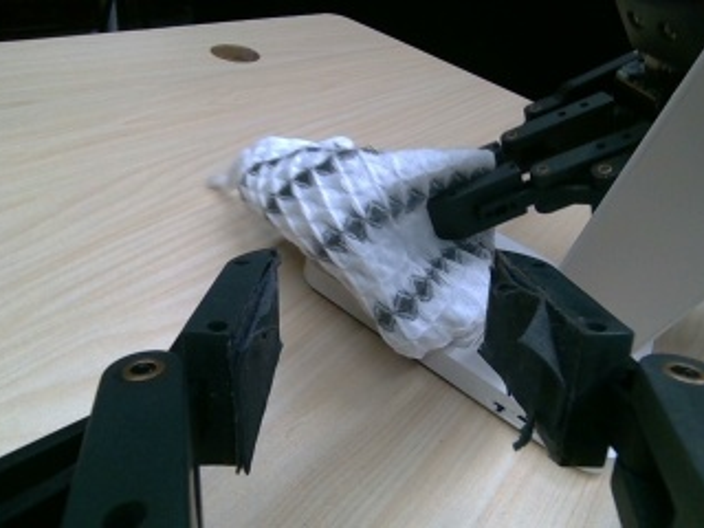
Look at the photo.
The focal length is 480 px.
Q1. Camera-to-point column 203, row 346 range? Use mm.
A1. 73 millimeters

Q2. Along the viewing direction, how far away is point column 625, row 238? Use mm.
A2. 136 millimeters

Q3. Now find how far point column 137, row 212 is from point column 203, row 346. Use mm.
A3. 223 millimeters

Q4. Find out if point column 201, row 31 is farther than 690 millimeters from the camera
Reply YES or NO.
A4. NO

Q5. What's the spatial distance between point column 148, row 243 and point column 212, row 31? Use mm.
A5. 364 millimeters

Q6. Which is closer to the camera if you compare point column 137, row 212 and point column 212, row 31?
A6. point column 137, row 212

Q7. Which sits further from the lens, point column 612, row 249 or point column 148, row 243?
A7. point column 148, row 243

